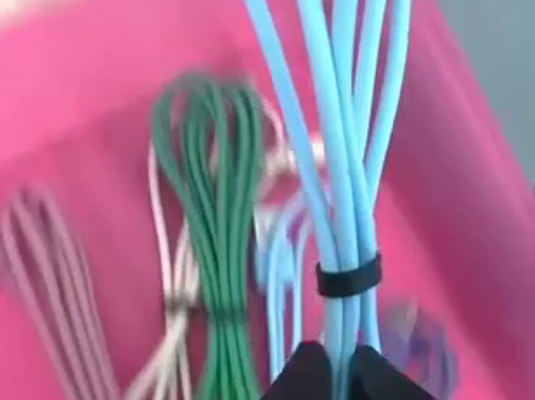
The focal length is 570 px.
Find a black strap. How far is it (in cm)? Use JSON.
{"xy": [345, 284], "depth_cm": 10.7}
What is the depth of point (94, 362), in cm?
19.3
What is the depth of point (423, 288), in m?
0.23
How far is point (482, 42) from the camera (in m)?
1.17
